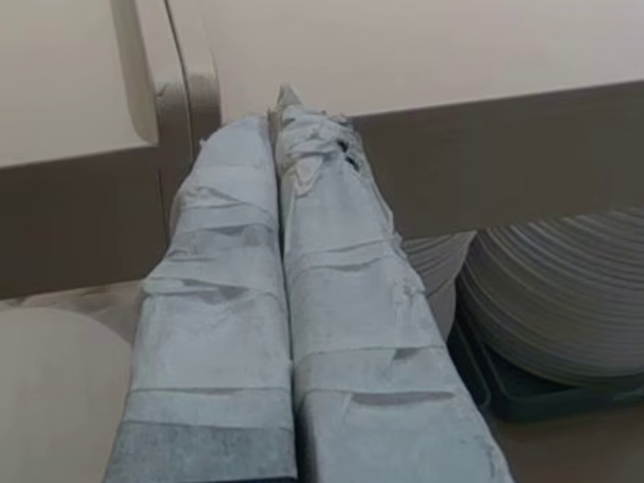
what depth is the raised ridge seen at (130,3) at 434 mm
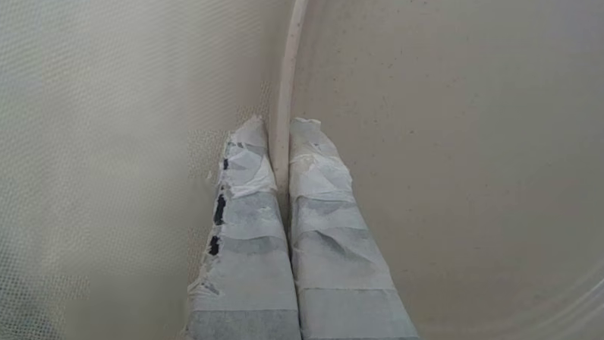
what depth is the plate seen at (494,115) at 190 mm
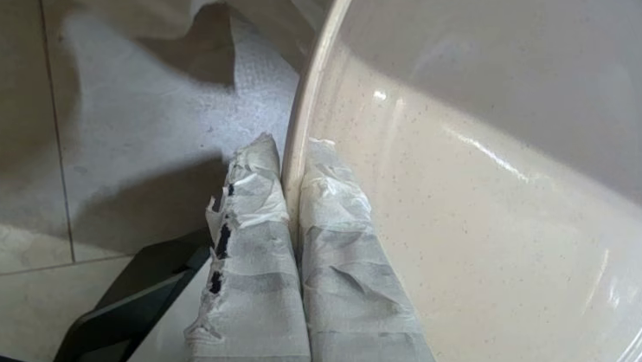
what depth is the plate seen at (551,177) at 201 mm
